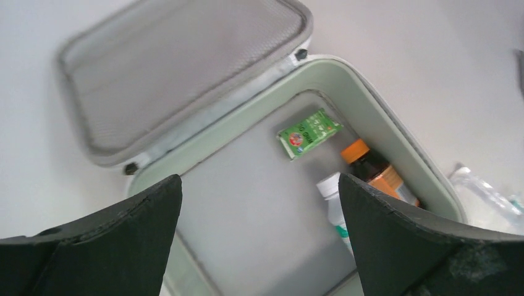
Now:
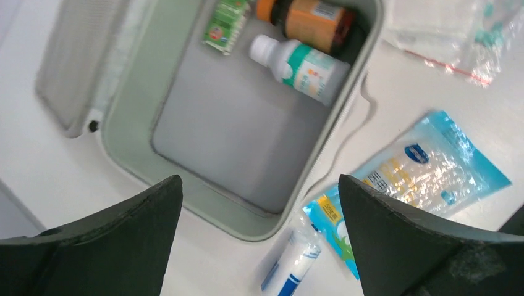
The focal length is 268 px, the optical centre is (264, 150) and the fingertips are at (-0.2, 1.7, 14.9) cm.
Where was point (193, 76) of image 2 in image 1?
[246, 155]
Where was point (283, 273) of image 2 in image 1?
out of view
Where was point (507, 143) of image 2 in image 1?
out of view
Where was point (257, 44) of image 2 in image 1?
[331, 181]
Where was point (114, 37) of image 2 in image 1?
[216, 100]
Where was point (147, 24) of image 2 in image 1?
[250, 103]
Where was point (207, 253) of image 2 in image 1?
out of view
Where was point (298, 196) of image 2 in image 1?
out of view
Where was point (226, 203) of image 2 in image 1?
out of view
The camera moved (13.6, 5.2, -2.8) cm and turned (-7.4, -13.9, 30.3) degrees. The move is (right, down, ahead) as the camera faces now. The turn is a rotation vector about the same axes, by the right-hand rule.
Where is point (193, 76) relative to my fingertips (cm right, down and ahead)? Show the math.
Same point in image 1: (246, 155)
Lens distortion: small
Corrected for the turn = (246, 155) rotated by (7.4, 13.9, -30.3) degrees = (305, 113)
Shift in x = 305 − 193 = 112 px
Pixels from centre = 305 − 264 = 41 px
Depth = (focal length × move right − pixels from centre × move ahead) / shift = (268 × 13.6 − 41 × (-2.8)) / 112 = (3644.8 − (-114.8)) / 112 = 3759.6 / 112 = 33.6 cm
Right of the camera ≈ -9.0 cm
Down from the camera ≈ -9.4 cm
Offset = (right, down, depth) − fingertips = (-9.0, -9.4, 33.6) − (-0.2, 1.7, 14.9) = (-8.8, -11.1, 18.7) cm
Would the fingertips close on that exact spot? no
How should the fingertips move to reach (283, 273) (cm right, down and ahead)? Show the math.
Same point in image 1: out of view, so can't triangulate
Depth by eye ≈ 28.6 cm
Right of the camera ≈ 2.1 cm
Down from the camera ≈ 13.3 cm
Offset = (right, down, depth) − fingertips = (2.1, 13.3, 28.6) − (-0.2, 1.7, 14.9) = (2.3, 11.6, 13.7) cm
Would the fingertips close on that exact spot? no
